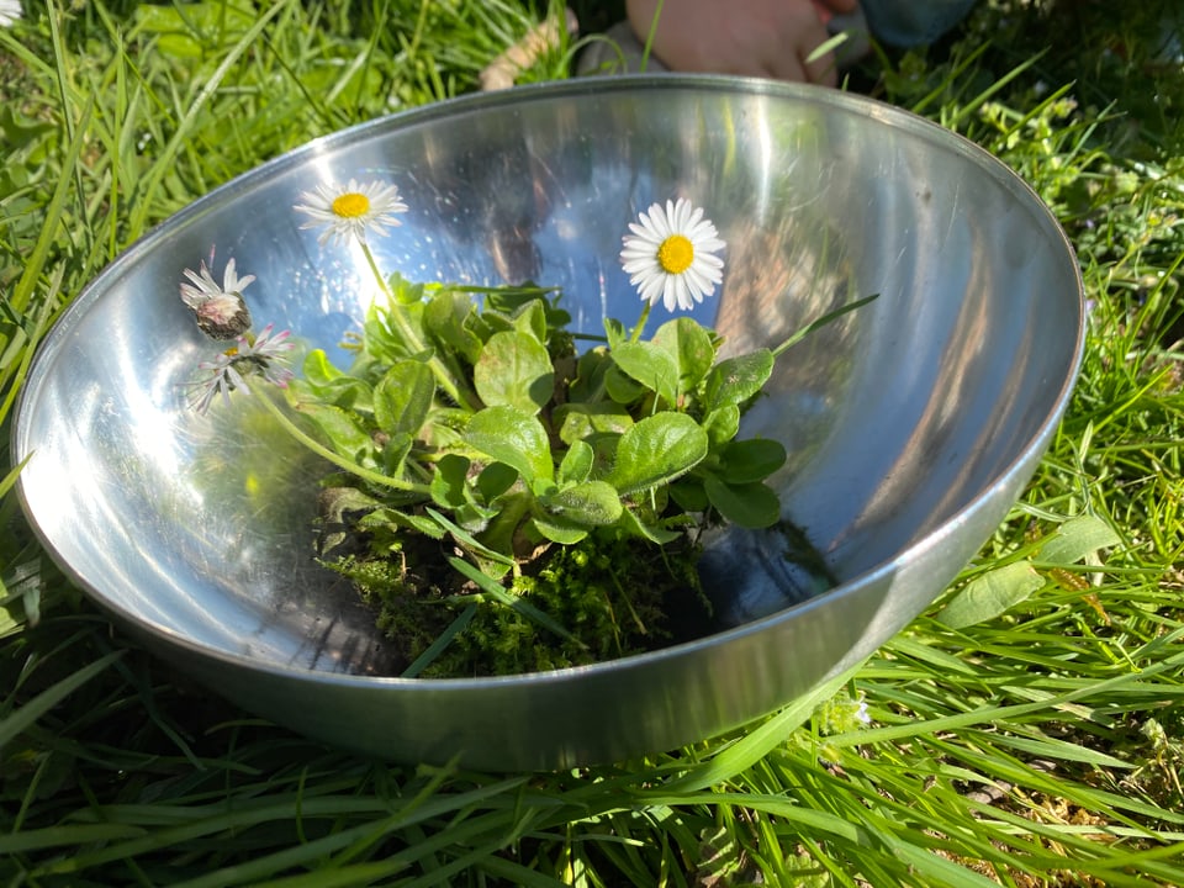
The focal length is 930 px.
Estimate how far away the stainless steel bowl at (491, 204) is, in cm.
19.6
